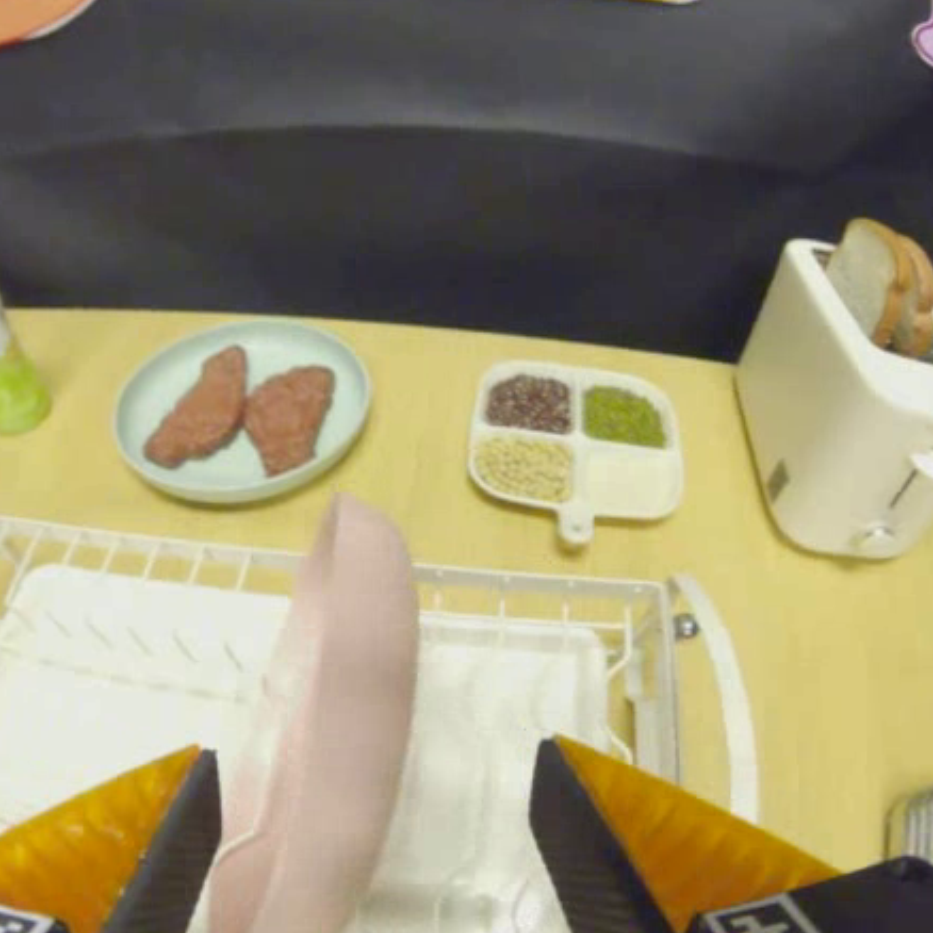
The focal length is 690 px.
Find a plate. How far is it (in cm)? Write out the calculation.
Position in the image: (284, 344)
Edge pixels: (122, 453), (364, 372)
Apparent size = sqrt((364 - 122)^2 + (453 - 372)^2) = 255 px
Actual size ≈ 20.6 cm
Distance = focal length * actual size / apparent size = 690 * 20.6 / 255 = 55.7 cm
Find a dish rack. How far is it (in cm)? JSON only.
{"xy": [94, 648], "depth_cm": 39.0}
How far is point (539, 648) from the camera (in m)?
0.390
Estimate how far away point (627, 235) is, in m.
0.583
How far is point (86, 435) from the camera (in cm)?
54.5
